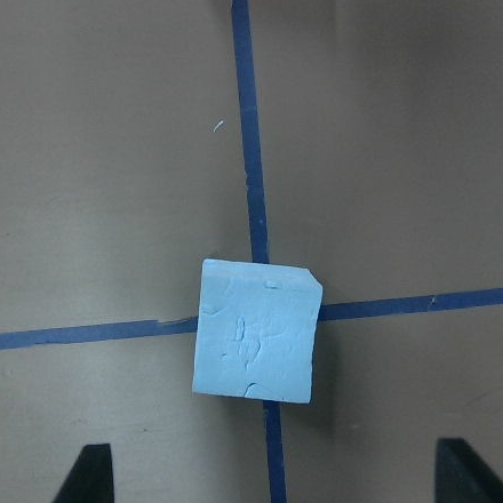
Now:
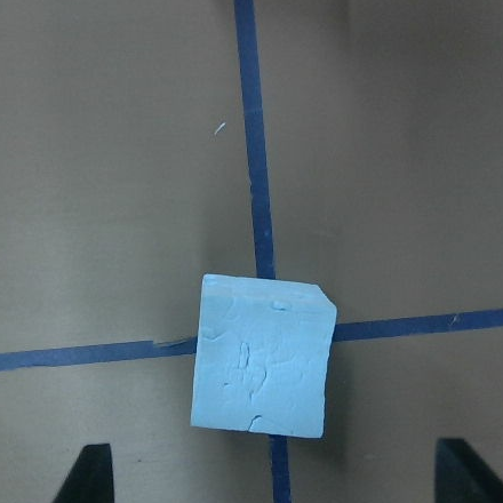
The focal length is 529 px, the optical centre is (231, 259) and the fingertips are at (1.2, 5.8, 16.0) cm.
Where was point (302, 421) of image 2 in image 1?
[292, 388]
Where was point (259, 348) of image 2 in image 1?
[253, 323]
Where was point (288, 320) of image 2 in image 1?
[279, 298]
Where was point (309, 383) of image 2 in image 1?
[298, 354]
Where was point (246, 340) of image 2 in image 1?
[242, 315]
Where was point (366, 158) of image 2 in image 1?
[354, 153]
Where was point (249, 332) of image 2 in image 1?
[245, 308]
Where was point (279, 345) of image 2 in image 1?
[271, 320]
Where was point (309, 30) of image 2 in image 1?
[300, 36]
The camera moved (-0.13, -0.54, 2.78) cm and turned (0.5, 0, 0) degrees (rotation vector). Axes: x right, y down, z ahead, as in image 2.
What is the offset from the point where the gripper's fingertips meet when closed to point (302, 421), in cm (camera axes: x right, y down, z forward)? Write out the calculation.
Same point in image 1: (292, 388)
Lens distortion: small
Corrected for the turn = (292, 388) rotated by (-0.5, 0, 0) degrees = (292, 393)
Parallax in y = 393 - 421 = -28 px
Pixels from centre = 393 - 259 = 134 px
Depth = (focal length × move down - pixels from centre × move ahead) / parallax = (529 × (-0.54) - 134 × 2.78) / (-28) = (-285.66 - 372.52) / (-28) = -658.18 / (-28) = 23.5 cm
Right of the camera = (x - centre x) × depth / focal length = (302 - 231) × 23.5 / 529 = 3.2 cm
Down from the camera = (y - centre y) × depth / focal length = (421 - 259) × 23.5 / 529 = 7.2 cm
Offset = (right, down, depth) - fingertips = (3.2, 7.2, 23.5) - (1.2, 5.8, 16.0) = (2.0, 1.4, 7.5) cm
Would closing now pinch that exact spot? no
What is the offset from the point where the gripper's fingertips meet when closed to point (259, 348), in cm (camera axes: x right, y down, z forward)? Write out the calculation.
Same point in image 1: (253, 323)
Lens distortion: small
Corrected for the turn = (253, 323) rotated by (-0.5, 0, 0) degrees = (253, 328)
Parallax in y = 328 - 348 = -20 px
Pixels from centre = 328 - 259 = 69 px
Depth = (focal length × move down - pixels from centre × move ahead) / parallax = (529 × (-0.54) - 69 × 2.78) / (-20) = (-285.66 - 191.82) / (-20) = -477.48 / (-20) = 23.9 cm
Right of the camera = (x - centre x) × depth / focal length = (259 - 231) × 23.9 / 529 = 1.3 cm
Down from the camera = (y - centre y) × depth / focal length = (348 - 259) × 23.9 / 529 = 4.0 cm
Offset = (right, down, depth) - fingertips = (1.3, 4.0, 23.9) - (1.2, 5.8, 16.0) = (0.1, -1.8, 7.9) cm
Would closing now pinch that exact spot? no
